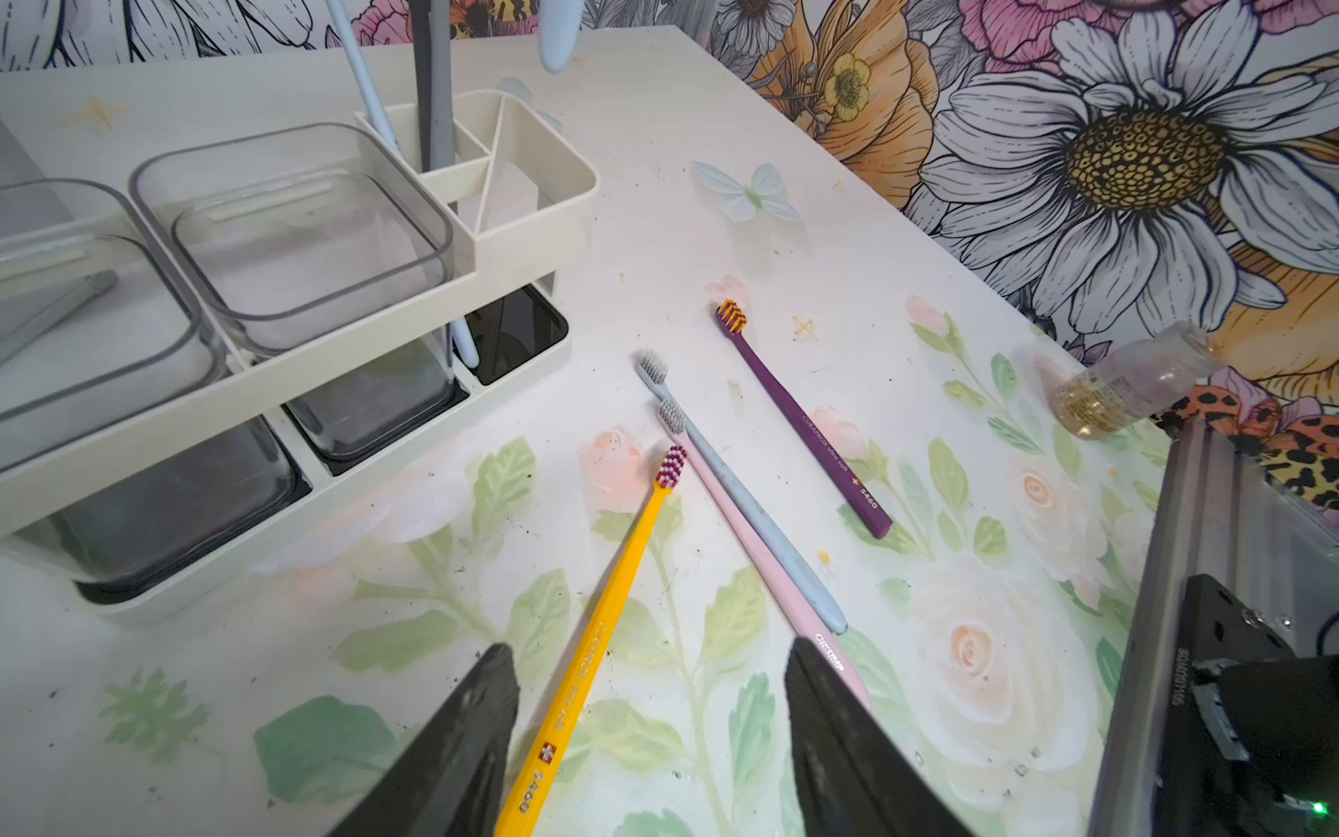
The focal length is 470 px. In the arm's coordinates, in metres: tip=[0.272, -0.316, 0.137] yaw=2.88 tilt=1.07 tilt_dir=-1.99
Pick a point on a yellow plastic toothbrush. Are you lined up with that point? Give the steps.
Yellow plastic toothbrush: pixel (600, 630)
Going straight down, the gripper lands at: (576, 703)
Gap right in the picture ≈ 0.008 m
Gap up in the picture ≈ 0.027 m
Picture right, in the arm's axes = (cos(yaw), sin(yaw)) = (cos(2.88), sin(2.88)) = (-0.966, 0.259)
Picture up, in the arm's axes = (-sin(yaw), cos(yaw)) = (-0.259, -0.966)
Move = gap right × picture right + gap up × picture up = 0.008 × (-0.966, 0.259) + 0.027 × (-0.259, -0.966) = (-0.015, -0.024) m
Target = tip + move = (0.272, -0.316) + (-0.015, -0.024) = (0.257, -0.340) m
Length of the move = √((-0.015)² + (-0.024)²) = 0.028 m
Lined up (within 0.02 m)? 0.028 ≥ 0.02, so no
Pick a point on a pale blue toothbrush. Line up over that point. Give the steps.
Pale blue toothbrush: pixel (557, 35)
Going straight down, the gripper lands at: (576, 703)
Gap right in the picture ≈ -0.042 m
Gap up in the picture ≈ 0.187 m
Picture right, in the arm's axes = (cos(yaw), sin(yaw)) = (cos(2.88), sin(2.88)) = (-0.966, 0.259)
Picture up, in the arm's axes = (-sin(yaw), cos(yaw)) = (-0.259, -0.966)
Move = gap right × picture right + gap up × picture up = -0.042 × (-0.966, 0.259) + 0.187 × (-0.259, -0.966) = (-0.008, -0.192) m
Target = tip + move = (0.272, -0.316) + (-0.008, -0.192) = (0.264, -0.508) m
Length of the move = √((-0.008)² + (-0.192)²) = 0.192 m
Already lined up (within 0.02 m)? 0.192 ≥ 0.02, so no
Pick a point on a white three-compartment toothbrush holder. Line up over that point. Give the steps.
White three-compartment toothbrush holder: pixel (540, 155)
Going straight down, the gripper lands at: (576, 703)
Gap right in the picture ≈ -0.047 m
Gap up in the picture ≈ 0.208 m
Picture right, in the arm's axes = (cos(yaw), sin(yaw)) = (cos(2.88), sin(2.88)) = (-0.966, 0.259)
Picture up, in the arm's axes = (-sin(yaw), cos(yaw)) = (-0.259, -0.966)
Move = gap right × picture right + gap up × picture up = -0.047 × (-0.966, 0.259) + 0.208 × (-0.259, -0.966) = (-0.008, -0.213) m
Target = tip + move = (0.272, -0.316) + (-0.008, -0.213) = (0.264, -0.529) m
Length of the move = √((-0.008)² + (-0.213)²) = 0.213 m
Already lined up (within 0.02 m)? 0.213 ≥ 0.02, so no
